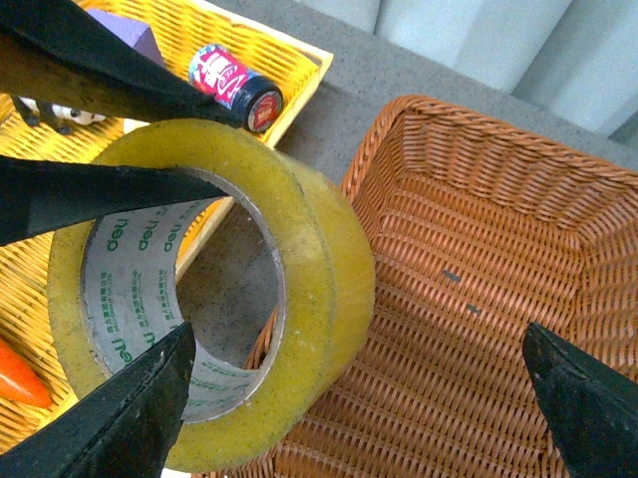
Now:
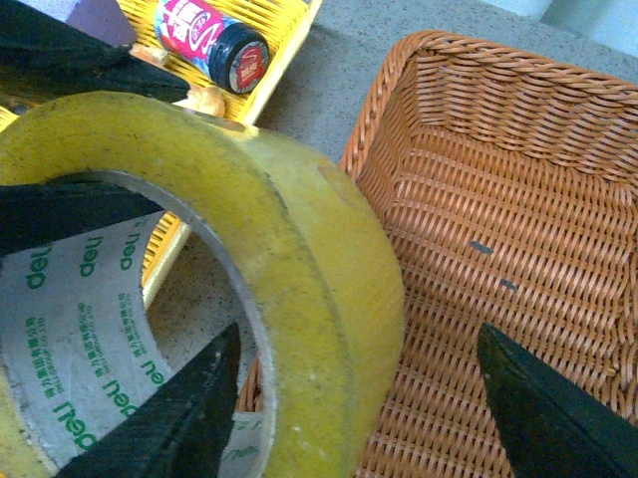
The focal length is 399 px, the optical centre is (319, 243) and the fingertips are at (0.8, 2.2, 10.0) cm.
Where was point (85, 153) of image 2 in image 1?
[175, 156]
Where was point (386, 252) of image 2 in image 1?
[365, 245]
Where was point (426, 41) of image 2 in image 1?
[412, 103]
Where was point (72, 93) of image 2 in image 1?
[172, 118]
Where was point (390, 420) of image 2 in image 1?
[343, 408]
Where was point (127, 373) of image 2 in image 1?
[160, 330]
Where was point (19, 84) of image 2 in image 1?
[143, 110]
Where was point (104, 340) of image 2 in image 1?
[146, 301]
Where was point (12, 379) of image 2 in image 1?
[88, 313]
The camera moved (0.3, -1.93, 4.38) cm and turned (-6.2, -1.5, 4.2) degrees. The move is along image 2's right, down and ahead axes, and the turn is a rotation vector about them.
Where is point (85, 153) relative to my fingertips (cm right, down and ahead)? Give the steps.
Match in image 1: (175, 156)
Lens distortion: small
With the camera's turn undone = (175, 156) rotated by (6.2, 1.5, -4.2) degrees = (175, 121)
Disparity in x = 175 - 85 = 90 px
Pixels from centre = 175 - 319 = -144 px
Depth = (focal length × move right - pixels from centre × move ahead) / disparity = (399 × 0.3 - (-144) × 4.38) / 90 = (119.7 - (-630.72)) / 90 = 750.42 / 90 = 8.3 cm
Right of the camera = (x - centre x) × depth / focal length = (85 - 319) × 8.3 / 399 = -4.9 cm
Down from the camera = (y - centre y) × depth / focal length = (153 - 243) × 8.3 / 399 = -1.9 cm
From the fingertips = (right, down, depth) - fingertips = (-4.9, -1.9, 8.3) - (0.8, 2.2, 10.0) = (-5.7, -4.1, -1.7) cm
If I closed now, would that point be between the fingertips? no
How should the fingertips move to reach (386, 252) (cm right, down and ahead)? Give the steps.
Match in image 1: (365, 245)
Lens distortion: small
With the camera's turn undone = (365, 245) rotated by (6.2, 1.5, -4.2) degrees = (374, 198)
Disparity in y = 198 - 252 = -54 px
Pixels from centre = 198 - 243 = -45 px
Depth = (focal length × move down - pixels from centre × move ahead) / disparity = (399 × (-1.93) - (-45) × 4.38) / (-54) = (-770.07 - (-197.1)) / (-54) = -572.97 / (-54) = 10.6 cm
Right of the camera = (x - centre x) × depth / focal length = (386 - 319) × 10.6 / 399 = 1.8 cm
Down from the camera = (y - centre y) × depth / focal length = (252 - 243) × 10.6 / 399 = 0.2 cm
From the fingertips = (right, down, depth) - fingertips = (1.8, 0.2, 10.6) - (0.8, 2.2, 10.0) = (1.0, -2.0, 0.6) cm
If I closed now, would that point be between the fingertips? no
